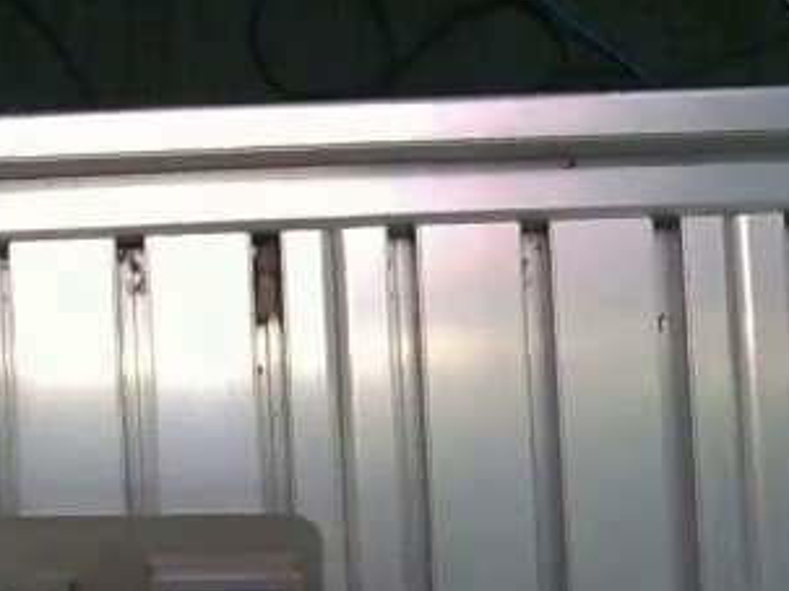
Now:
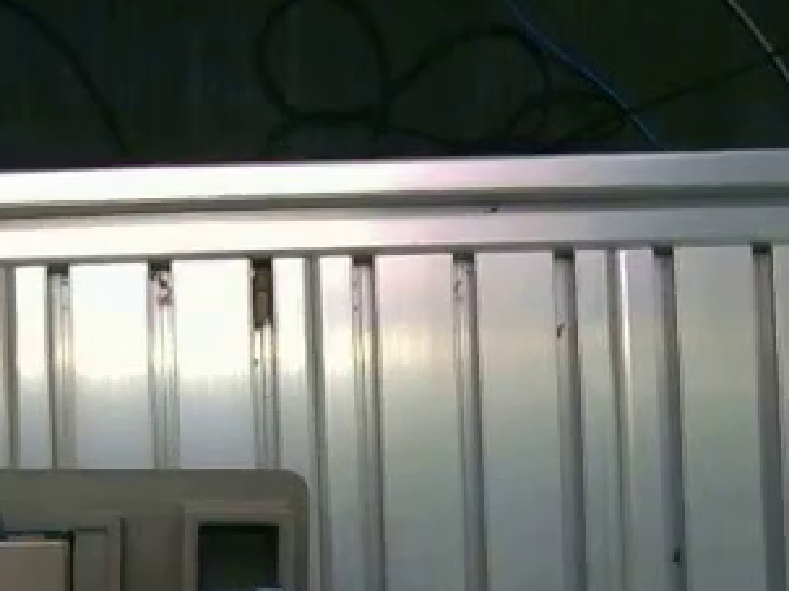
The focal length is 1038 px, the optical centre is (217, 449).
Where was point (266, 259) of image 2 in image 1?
[272, 232]
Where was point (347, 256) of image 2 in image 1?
[380, 227]
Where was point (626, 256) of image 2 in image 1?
[748, 224]
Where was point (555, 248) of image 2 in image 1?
[655, 214]
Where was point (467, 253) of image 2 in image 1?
[538, 222]
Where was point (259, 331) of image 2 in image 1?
[263, 329]
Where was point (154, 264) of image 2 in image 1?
[123, 240]
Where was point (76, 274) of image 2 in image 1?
[19, 255]
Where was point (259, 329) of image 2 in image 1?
[263, 326]
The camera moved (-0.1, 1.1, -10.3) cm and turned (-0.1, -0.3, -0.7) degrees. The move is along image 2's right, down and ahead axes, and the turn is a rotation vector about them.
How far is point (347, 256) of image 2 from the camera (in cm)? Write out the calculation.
In image 1: (380, 227)
Lens distortion: small
Without the rotation = (380, 227) rotated by (0.1, 0.3, 0.7) degrees = (388, 227)
Shift in x = 388 - 347 = 41 px
Pixels from centre = 388 - 217 = 171 px
Depth = (focal length * move right - pixels from centre * move ahead) / shift = (1038 * (-0.1) - 171 * (-10.3)) / 41 = (-103.8 - (-1761.3)) / 41 = 1657.5 / 41 = 40.4 cm
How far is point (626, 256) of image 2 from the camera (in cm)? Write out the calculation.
In image 1: (748, 224)
Lens distortion: small
Without the rotation = (748, 224) rotated by (0.1, 0.3, 0.7) degrees = (758, 228)
Shift in x = 758 - 626 = 132 px
Pixels from centre = 758 - 217 = 541 px
Depth = (focal length * move right - pixels from centre * move ahead) / shift = (1038 * (-0.1) - 541 * (-10.3)) / 132 = (-103.8 - (-5572.3)) / 132 = 5468.5 / 132 = 41.4 cm
